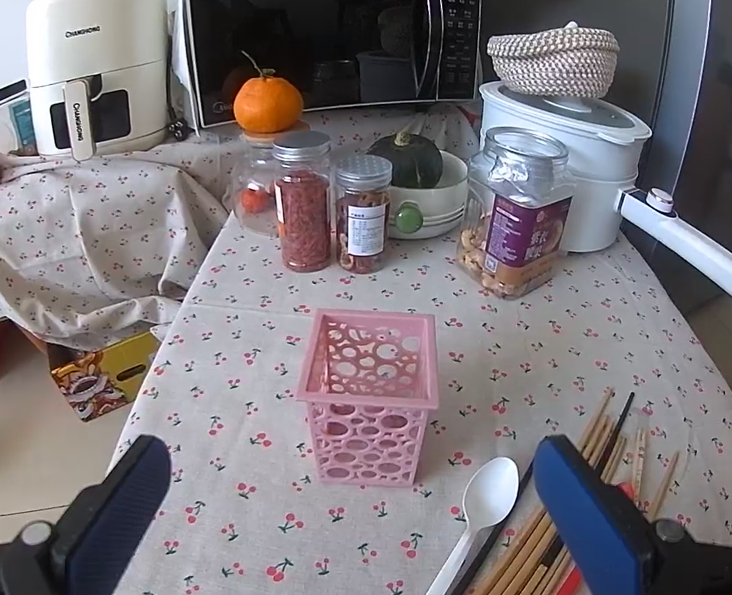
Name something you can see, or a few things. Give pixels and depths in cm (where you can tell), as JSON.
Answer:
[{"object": "air fryer", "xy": [95, 68], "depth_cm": 46.0}, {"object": "bowl", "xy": [441, 203], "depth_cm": 48.8}, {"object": "pink perforated utensil holder", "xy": [370, 393]}, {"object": "microwave", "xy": [325, 39], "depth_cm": 53.3}, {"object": "white spoon", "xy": [461, 544], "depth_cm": 24.5}]

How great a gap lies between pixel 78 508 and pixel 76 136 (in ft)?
1.899

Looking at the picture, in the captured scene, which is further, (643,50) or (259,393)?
(643,50)

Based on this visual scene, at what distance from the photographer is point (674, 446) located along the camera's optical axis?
0.957 feet

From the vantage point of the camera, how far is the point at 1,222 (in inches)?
18.54

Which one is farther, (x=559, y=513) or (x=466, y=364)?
(x=466, y=364)

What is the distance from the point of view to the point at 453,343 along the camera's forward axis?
15.61 inches

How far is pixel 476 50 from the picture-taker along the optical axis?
2.015ft

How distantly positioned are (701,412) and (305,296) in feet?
1.398

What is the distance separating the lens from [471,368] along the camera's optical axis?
373 millimetres

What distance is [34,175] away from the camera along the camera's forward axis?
0.500m

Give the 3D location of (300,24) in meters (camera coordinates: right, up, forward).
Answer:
(-0.087, 0.377, 0.506)

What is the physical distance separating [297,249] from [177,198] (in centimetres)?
24.6

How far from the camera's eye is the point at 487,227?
1.402 feet

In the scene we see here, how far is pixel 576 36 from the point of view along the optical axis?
386 mm

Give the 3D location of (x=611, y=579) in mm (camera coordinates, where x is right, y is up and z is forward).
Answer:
(50, -55, 62)

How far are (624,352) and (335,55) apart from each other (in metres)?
0.536
